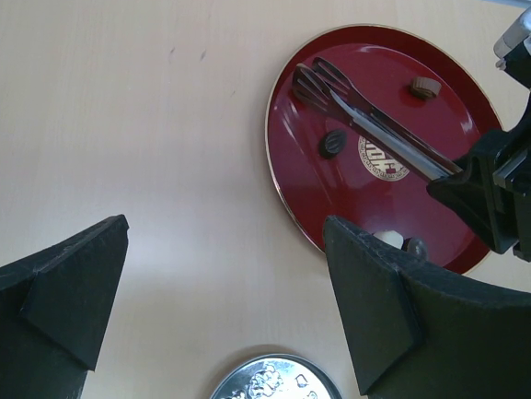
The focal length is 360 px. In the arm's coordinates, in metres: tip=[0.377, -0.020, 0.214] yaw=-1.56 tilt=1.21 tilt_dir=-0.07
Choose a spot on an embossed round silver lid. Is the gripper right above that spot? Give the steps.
Embossed round silver lid: at (271, 376)
Going straight down, the gripper lands at: (189, 264)
Error right in the picture ≈ 0.077 m
Error up in the picture ≈ -0.098 m
Picture right, in the arm's axes = (cos(yaw), sin(yaw)) = (cos(-1.56), sin(-1.56)) = (0.011, -1.000)
Picture up, in the arm's axes = (-sin(yaw), cos(yaw)) = (1.000, 0.011)
Move = error right × picture right + error up × picture up = 0.077 × (0.011, -1.000) + (-0.098) × (1.000, 0.011) = (-0.097, -0.078) m
New position = tip + move = (0.377, -0.020) + (-0.097, -0.078) = (0.280, -0.098) m
Length of the move = √((-0.097)² + (-0.078)²) = 0.124 m
Lined up (within 0.02 m)? 0.124 ≥ 0.02, so no
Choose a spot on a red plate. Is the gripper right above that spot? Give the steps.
Red plate: at (380, 58)
Going straight down, the gripper lands at: (189, 264)
Error right in the picture ≈ 0.224 m
Error up in the picture ≈ 0.248 m
Picture right, in the arm's axes = (cos(yaw), sin(yaw)) = (cos(-1.56), sin(-1.56)) = (0.011, -1.000)
Picture up, in the arm's axes = (-sin(yaw), cos(yaw)) = (1.000, 0.011)
Move = error right × picture right + error up × picture up = 0.224 × (0.011, -1.000) + 0.248 × (1.000, 0.011) = (0.250, -0.221) m
New position = tip + move = (0.377, -0.020) + (0.250, -0.221) = (0.627, -0.241) m
Length of the move = √(0.250² + (-0.221)²) = 0.334 m
Lined up (within 0.02 m)? 0.334 ≥ 0.02, so no
